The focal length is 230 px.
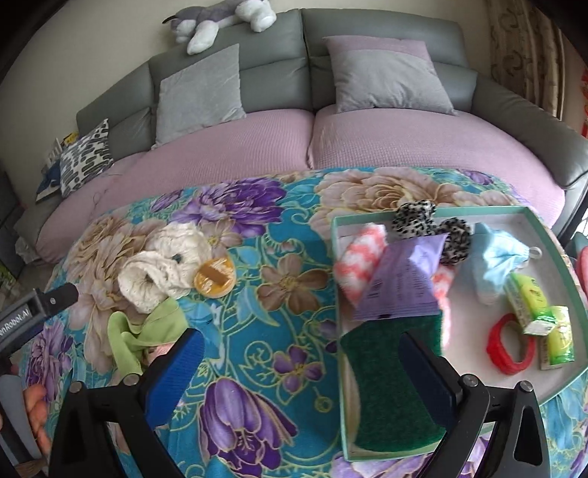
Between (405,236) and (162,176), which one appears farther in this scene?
(162,176)

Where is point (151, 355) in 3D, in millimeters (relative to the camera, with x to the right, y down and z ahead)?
(-133, 103, 164)

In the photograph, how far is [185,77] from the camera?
2.336ft

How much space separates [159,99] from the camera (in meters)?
0.74

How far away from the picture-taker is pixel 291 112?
2.476 feet

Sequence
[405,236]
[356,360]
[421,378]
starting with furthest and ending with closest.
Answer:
[405,236]
[356,360]
[421,378]

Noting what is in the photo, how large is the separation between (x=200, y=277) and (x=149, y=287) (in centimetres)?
6.5

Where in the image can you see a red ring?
[510,344]

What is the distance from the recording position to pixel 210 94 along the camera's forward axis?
702mm

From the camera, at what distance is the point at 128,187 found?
1.817ft

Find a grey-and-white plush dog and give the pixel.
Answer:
(222, 17)

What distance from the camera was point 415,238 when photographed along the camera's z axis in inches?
6.70

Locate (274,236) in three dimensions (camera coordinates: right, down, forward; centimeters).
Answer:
(-2.5, -0.3, 28.9)

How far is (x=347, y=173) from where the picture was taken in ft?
1.19

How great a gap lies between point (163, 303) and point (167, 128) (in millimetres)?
792

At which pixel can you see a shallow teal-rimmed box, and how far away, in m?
[464, 212], 0.222 m

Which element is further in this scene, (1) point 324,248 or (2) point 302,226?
(2) point 302,226

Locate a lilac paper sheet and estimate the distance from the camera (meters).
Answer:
(400, 282), 0.141 meters

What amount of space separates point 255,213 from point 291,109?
672 mm

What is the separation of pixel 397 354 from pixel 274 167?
417mm

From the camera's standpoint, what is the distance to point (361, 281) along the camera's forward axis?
0.17m

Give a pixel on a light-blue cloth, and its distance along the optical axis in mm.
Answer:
(499, 256), 148 mm
